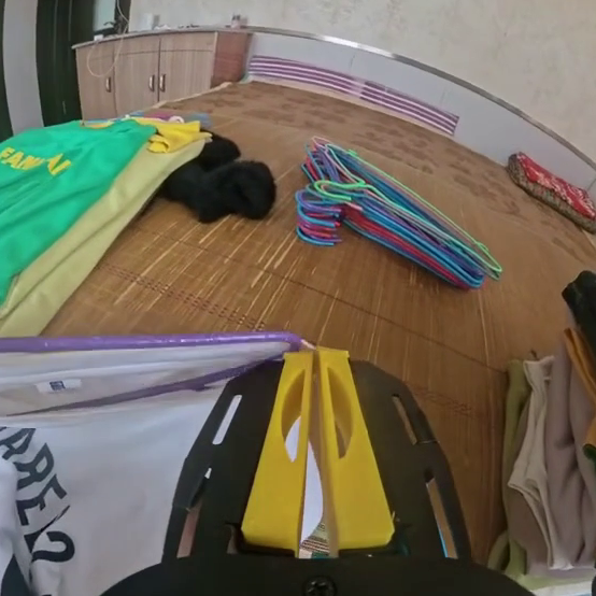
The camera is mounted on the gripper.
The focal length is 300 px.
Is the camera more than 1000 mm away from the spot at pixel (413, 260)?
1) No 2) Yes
1) No
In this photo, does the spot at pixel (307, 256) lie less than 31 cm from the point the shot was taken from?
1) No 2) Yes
1) No
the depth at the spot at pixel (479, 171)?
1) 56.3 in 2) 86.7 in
1) 56.3 in
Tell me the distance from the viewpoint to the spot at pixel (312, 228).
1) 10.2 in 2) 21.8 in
2) 21.8 in
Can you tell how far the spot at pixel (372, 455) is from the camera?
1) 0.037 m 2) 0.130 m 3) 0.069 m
3) 0.069 m
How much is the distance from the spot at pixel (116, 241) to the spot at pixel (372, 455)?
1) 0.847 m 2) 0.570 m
2) 0.570 m
